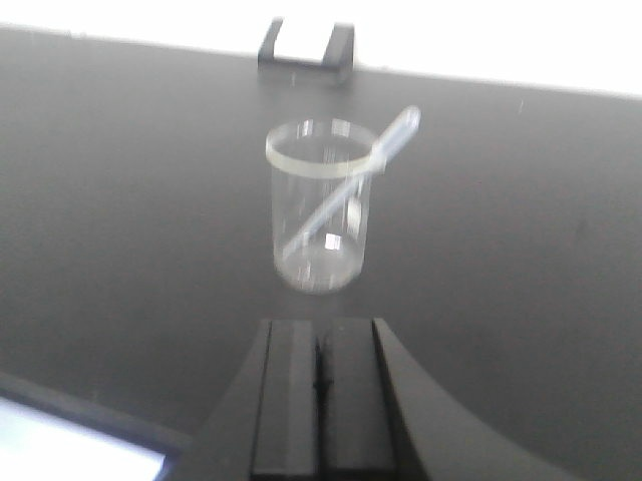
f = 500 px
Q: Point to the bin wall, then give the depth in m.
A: Not in frame.
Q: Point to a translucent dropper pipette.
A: (364, 175)
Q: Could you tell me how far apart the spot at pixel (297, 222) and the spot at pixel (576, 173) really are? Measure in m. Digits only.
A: 0.344
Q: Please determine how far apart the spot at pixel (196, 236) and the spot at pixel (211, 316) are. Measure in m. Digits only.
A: 0.096
